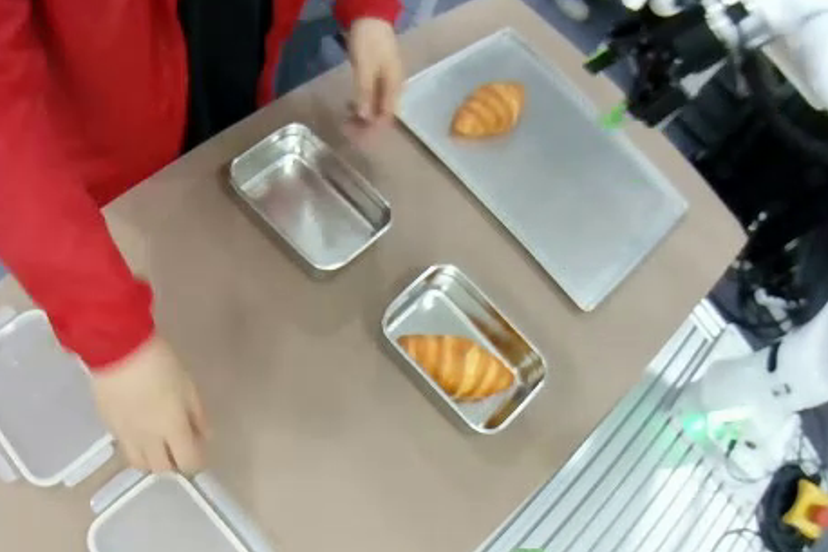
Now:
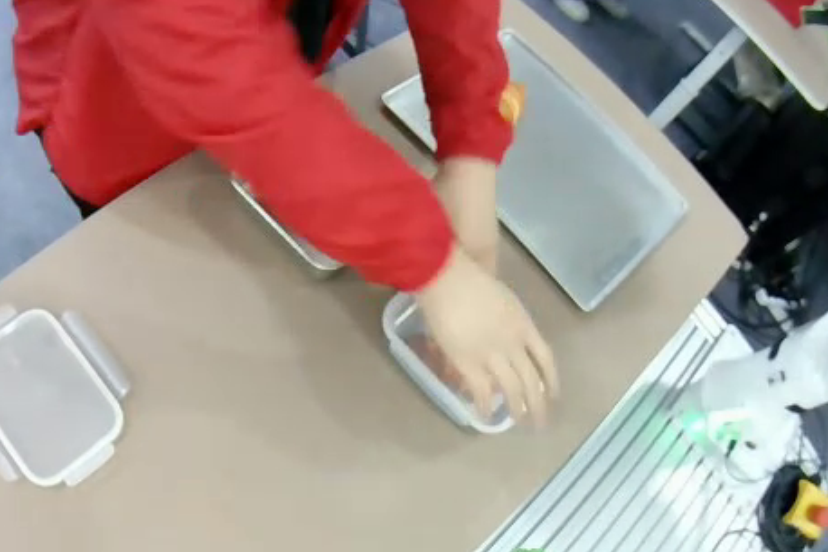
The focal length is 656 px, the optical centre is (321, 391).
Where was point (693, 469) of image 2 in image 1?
[692, 469]
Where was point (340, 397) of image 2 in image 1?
[339, 397]
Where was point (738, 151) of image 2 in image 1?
[737, 150]
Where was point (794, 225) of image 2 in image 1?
[793, 225]
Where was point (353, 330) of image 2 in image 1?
[353, 330]
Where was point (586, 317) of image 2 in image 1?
[586, 317]
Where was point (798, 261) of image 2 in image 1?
[797, 261]
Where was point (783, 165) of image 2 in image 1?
[782, 164]
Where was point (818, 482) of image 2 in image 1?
[818, 482]
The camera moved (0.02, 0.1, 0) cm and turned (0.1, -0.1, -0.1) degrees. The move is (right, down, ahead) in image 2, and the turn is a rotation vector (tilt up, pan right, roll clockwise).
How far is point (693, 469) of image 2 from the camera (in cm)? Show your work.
Match in image 1: (692, 469)
Lens distortion: too large to triangulate
Depth: about 94.0 cm
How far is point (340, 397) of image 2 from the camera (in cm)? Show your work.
Match in image 1: (339, 397)
Lens distortion: small
With the camera's turn undone = (339, 397) rotated by (-0.1, 0.1, 0.1) degrees = (340, 398)
Disparity in y = 398 - 397 = 1 px, too small to triangulate
Depth: about 73.8 cm
